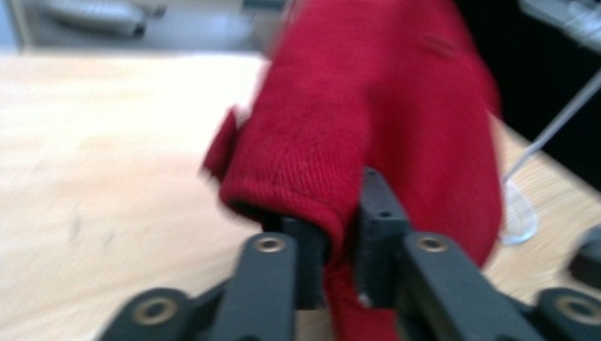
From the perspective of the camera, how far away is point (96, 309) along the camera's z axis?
19.7 centimetres

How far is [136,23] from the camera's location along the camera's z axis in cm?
161.1

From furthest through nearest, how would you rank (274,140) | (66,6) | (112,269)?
1. (66,6)
2. (112,269)
3. (274,140)

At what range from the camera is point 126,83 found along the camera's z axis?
366mm

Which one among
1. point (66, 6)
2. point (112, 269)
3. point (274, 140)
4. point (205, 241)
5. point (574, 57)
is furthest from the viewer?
point (66, 6)

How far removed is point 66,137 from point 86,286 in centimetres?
14.9

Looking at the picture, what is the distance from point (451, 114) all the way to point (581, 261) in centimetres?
8.5

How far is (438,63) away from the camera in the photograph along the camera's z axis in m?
0.098

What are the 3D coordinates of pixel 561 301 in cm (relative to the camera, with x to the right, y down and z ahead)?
(4.4, 2.2, 5.6)

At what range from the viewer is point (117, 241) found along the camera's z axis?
232mm

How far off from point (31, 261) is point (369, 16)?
0.796 ft

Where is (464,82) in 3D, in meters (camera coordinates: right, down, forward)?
(0.047, -0.025, 0.096)

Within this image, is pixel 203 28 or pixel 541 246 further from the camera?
pixel 203 28

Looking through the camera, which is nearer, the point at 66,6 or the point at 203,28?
the point at 66,6

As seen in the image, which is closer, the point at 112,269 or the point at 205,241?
the point at 112,269

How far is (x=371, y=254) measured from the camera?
0.256 ft

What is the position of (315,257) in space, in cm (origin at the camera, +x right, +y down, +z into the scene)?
(0.4, 2.1, 8.1)

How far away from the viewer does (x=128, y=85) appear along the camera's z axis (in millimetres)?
365

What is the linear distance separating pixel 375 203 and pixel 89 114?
12.86 inches

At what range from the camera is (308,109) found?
87 millimetres

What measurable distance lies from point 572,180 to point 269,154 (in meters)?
0.564

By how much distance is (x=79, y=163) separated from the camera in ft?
0.890

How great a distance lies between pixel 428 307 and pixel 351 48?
7.0 centimetres
